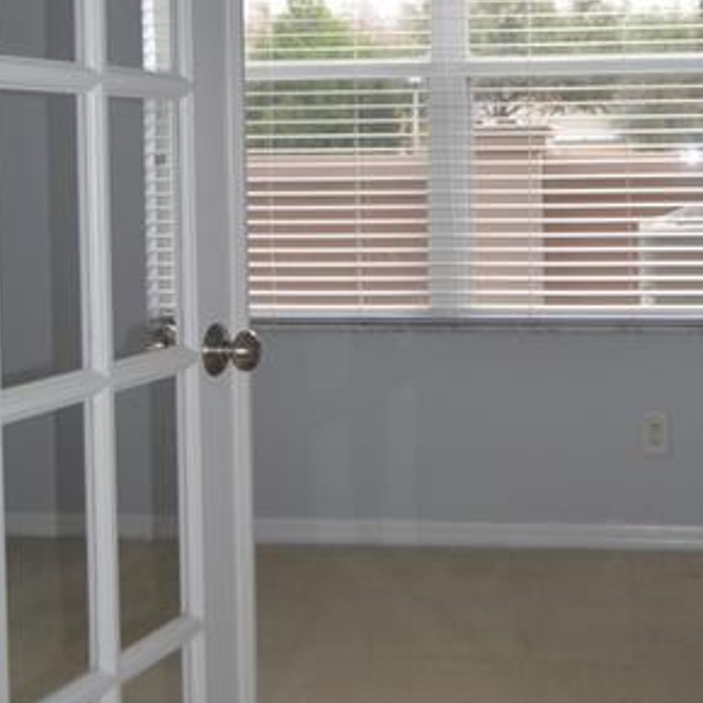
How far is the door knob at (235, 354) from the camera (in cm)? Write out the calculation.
Edge pixels: (200, 350), (262, 350)
True span ≈ 8.1 cm
Apparent span = 262 - 200 = 62 px
Focal length ≈ 1390 px
Depth = focal length × true span / apparent span = 1390 × 8.1 / 62 = 181.6 cm
